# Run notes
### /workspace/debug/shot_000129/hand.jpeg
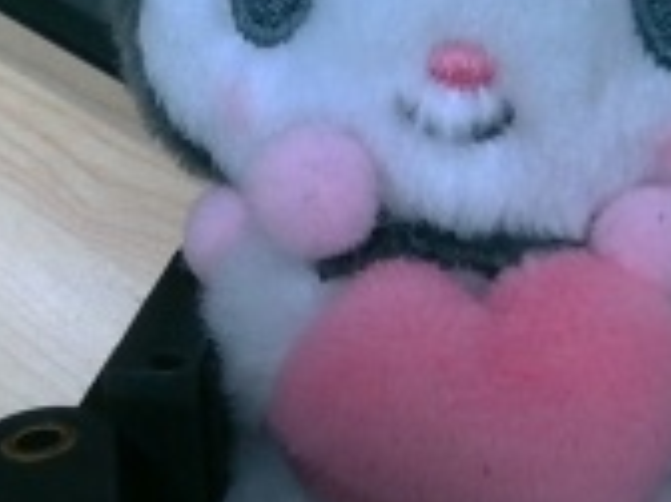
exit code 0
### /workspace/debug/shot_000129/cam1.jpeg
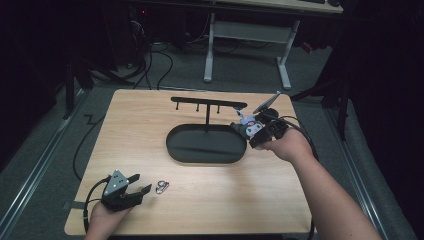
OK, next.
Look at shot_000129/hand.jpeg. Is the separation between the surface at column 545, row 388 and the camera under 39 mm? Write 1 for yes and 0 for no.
0

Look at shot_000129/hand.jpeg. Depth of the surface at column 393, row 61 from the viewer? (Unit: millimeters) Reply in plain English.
The surface at column 393, row 61 sits 73 mm from the camera.

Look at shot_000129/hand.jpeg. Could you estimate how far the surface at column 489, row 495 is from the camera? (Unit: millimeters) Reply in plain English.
Judging by eye, the surface at column 489, row 495 is 69 mm from the camera.

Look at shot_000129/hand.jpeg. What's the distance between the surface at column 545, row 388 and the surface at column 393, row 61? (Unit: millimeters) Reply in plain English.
Straight-line distance, the surface at column 545, row 388 to the surface at column 393, row 61: 30 mm.

